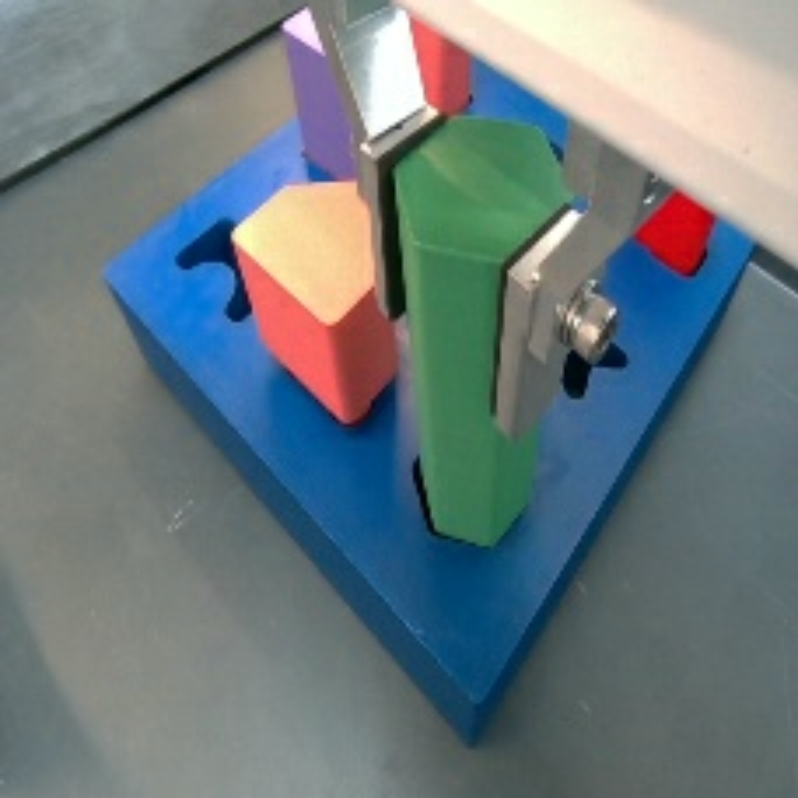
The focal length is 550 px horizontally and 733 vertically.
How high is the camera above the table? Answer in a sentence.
The lens's height over the table is 22.7 centimeters.
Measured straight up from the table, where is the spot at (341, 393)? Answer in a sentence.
Relative to the table, the height of the spot at (341, 393) is 7.3 centimeters.
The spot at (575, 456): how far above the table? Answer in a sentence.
Measured up from the table, the spot at (575, 456) is at 5.0 centimeters.
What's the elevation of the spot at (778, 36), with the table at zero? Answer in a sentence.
Relative to the table, the height of the spot at (778, 36) is 19.8 centimeters.
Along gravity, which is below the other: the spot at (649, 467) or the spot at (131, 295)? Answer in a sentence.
The one that's lower is the spot at (649, 467).
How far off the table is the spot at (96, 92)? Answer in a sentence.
Relative to the table, the height of the spot at (96, 92) is 1.5 centimeters.
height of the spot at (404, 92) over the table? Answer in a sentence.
The spot at (404, 92) is 15.4 centimeters above the table.
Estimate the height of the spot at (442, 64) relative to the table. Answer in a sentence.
The spot at (442, 64) is 8.7 centimeters above the table.
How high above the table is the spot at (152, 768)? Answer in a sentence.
The spot at (152, 768) is 0.0 centimeters above the table.
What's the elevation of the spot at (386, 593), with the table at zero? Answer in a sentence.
The spot at (386, 593) is 5.0 centimeters above the table.
